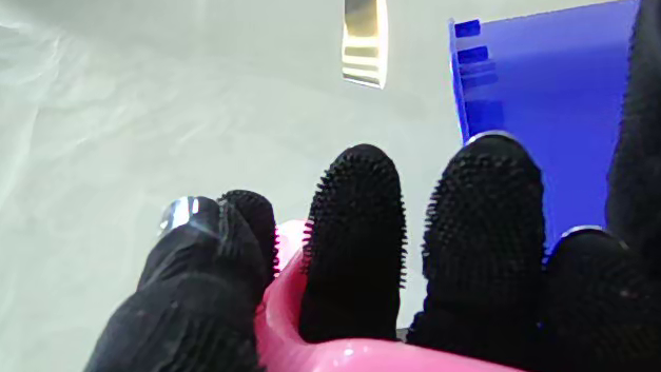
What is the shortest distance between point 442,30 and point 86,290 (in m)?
0.53

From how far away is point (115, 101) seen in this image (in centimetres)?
80.4

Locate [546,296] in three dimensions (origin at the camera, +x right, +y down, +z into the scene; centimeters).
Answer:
(4.0, 2.1, 10.8)

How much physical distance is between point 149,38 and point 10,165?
10.75 inches

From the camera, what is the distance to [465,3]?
29.43 inches

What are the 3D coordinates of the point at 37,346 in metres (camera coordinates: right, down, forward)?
(-0.318, 0.174, 0.603)

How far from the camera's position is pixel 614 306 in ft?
0.33

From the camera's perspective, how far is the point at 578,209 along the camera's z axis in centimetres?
36.3

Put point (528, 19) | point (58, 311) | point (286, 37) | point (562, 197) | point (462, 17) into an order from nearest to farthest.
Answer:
1. point (562, 197)
2. point (528, 19)
3. point (58, 311)
4. point (462, 17)
5. point (286, 37)

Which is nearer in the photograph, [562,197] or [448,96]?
[562,197]

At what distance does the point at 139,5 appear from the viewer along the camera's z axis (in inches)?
35.97

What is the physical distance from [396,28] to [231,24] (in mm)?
245

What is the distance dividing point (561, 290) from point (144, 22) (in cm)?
89.5

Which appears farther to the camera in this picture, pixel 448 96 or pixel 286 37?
pixel 286 37

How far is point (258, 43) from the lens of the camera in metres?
0.81

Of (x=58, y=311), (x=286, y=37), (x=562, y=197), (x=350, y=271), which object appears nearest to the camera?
(x=350, y=271)

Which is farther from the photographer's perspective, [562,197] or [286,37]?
[286,37]

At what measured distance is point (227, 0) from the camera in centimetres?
87.2

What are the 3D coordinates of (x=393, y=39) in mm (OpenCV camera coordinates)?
(81, -189, 761)

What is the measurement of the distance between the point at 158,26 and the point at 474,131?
666mm

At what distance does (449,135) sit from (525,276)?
568mm

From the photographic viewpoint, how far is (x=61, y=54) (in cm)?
89.8

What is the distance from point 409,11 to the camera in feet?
2.53
